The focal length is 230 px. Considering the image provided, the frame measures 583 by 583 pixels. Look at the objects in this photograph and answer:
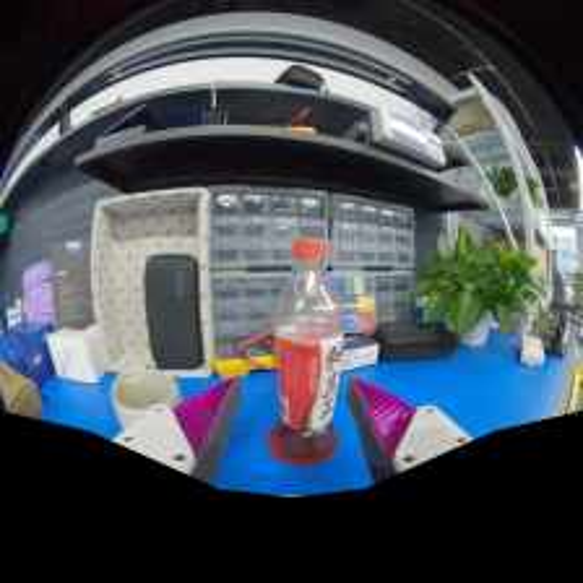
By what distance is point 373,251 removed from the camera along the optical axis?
0.554 m

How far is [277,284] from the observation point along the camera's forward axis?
0.502 metres

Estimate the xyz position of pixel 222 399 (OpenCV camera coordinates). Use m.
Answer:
(-0.041, 0.063, 0.117)

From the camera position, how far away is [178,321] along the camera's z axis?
0.365m

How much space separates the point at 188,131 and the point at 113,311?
1.293 feet

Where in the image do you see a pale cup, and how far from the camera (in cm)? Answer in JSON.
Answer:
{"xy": [144, 394], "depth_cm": 19.1}

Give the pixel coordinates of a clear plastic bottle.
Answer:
[308, 365]

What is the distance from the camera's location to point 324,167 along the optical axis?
49.8 cm

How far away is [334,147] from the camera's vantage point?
355 mm

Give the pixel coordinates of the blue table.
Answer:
(482, 391)

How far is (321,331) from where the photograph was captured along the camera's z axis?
6.54 inches

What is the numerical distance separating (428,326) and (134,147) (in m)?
0.731

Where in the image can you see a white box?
(79, 352)

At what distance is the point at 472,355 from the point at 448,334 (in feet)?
0.390

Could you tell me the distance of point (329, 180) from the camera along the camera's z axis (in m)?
0.622

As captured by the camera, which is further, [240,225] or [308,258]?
[240,225]

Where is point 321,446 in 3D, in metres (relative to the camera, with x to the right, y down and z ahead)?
(0.031, 0.169, 0.202)

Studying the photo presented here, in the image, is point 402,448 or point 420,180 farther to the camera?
point 420,180

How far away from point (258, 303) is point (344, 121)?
0.600 m

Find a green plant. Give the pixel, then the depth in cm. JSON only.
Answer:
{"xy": [485, 282], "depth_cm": 33.7}

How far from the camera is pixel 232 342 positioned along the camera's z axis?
0.496m
